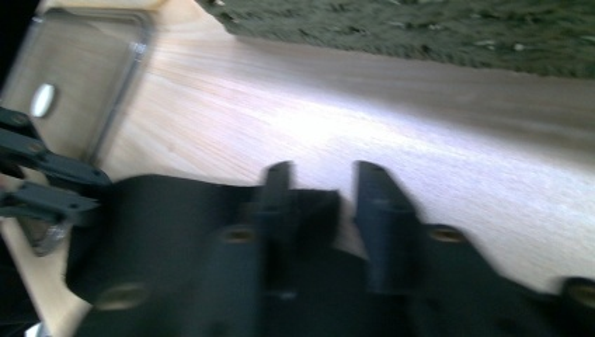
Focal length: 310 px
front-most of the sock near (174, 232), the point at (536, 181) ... the point at (536, 181)
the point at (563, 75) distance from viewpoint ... 3.6 inches
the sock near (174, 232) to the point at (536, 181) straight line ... 5.9 inches
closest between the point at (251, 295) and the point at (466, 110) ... the point at (251, 295)
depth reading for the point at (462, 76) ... 4.2 inches
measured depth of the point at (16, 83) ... 15.0 inches
